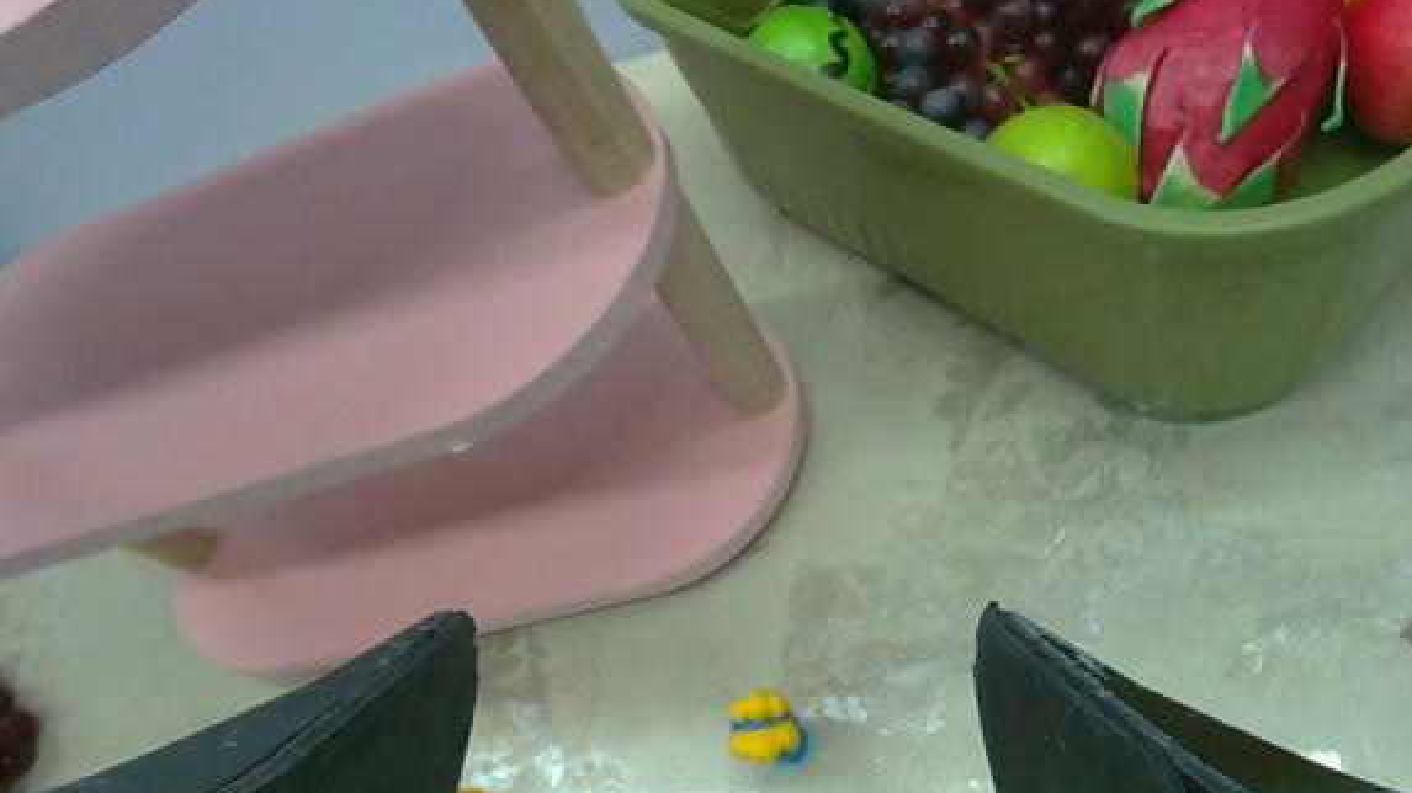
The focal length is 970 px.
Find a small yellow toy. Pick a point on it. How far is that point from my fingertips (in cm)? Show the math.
Where the fingertips would meet: at (720, 631), depth: about 14.9 cm
Small yellow toy: at (767, 732), depth: about 40.0 cm
Forward = object depth - fingertip depth = 40.0 - 14.9 = 25.1 cm
Right of the fingertips: about 1.7 cm
Down from the fingertips: about 7.2 cm
Distance = sqrt(forward^2 + right^2 + down^2) = sqrt(25.1^2 + 1.7^2 + 7.2^2) = 26.2 cm
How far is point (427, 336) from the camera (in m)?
0.346
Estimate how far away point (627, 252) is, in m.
0.329
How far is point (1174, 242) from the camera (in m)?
0.297
